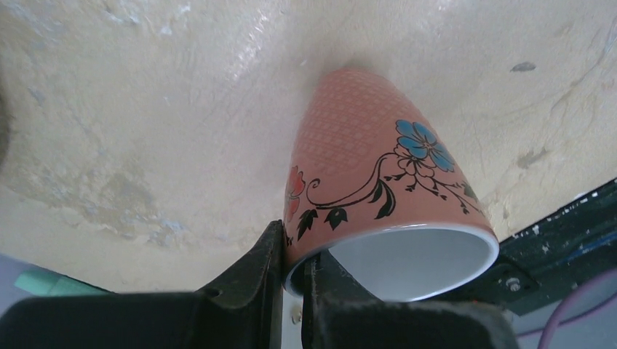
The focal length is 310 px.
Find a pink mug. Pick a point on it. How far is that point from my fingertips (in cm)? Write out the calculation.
Where the fingertips would meet: pixel (296, 228), depth: about 14.8 cm
Pink mug: pixel (382, 205), depth: about 9.5 cm
Ahead = object depth - fingertip depth = 9.5 - 14.8 = -5.3 cm
Right of the fingertips: about 2.9 cm
Down from the fingertips: about -1.6 cm
Distance = sqrt(ahead^2 + right^2 + down^2) = sqrt((-5.3)^2 + 2.9^2 + (-1.6)^2) = 6.2 cm
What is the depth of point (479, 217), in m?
0.101
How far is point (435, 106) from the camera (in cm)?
21.3
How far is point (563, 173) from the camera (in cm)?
24.7
